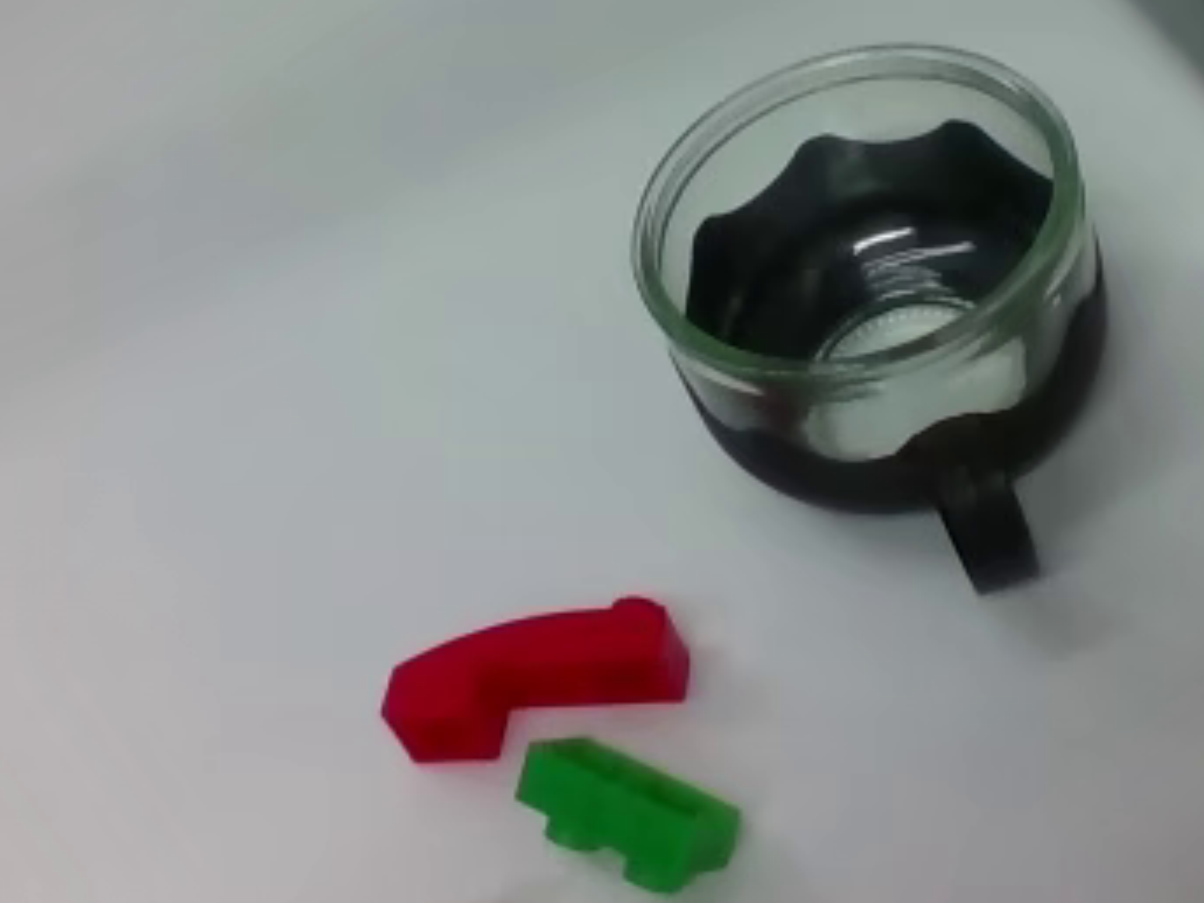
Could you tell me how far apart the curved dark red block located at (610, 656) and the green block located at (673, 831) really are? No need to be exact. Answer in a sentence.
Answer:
A string stretched from the curved dark red block located at (610, 656) to the green block located at (673, 831) would measure 3 cm.
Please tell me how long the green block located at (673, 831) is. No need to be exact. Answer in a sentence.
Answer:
The longest visible dimension of the green block located at (673, 831) is 3 cm.
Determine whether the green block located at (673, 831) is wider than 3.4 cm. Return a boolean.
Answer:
false
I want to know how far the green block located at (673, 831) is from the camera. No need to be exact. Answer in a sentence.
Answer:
Relative to the camera, the green block located at (673, 831) sits at a depth of 32 cm.
